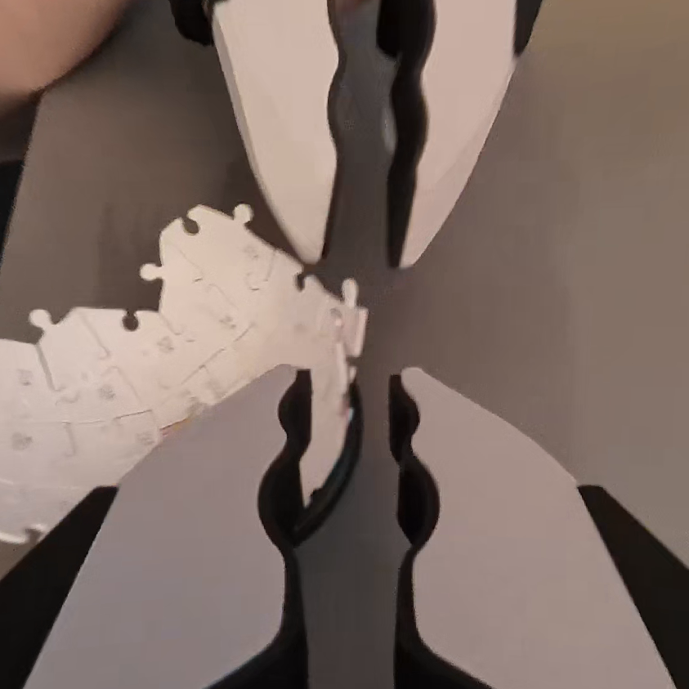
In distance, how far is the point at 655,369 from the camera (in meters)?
0.19

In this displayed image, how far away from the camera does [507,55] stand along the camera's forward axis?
0.16 meters

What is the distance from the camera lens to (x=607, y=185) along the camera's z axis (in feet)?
0.74

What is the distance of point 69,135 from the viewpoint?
1.090ft

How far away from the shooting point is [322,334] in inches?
7.65

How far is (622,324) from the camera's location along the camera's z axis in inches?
7.81

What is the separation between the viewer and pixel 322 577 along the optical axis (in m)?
0.18

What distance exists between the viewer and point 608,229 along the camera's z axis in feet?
0.71
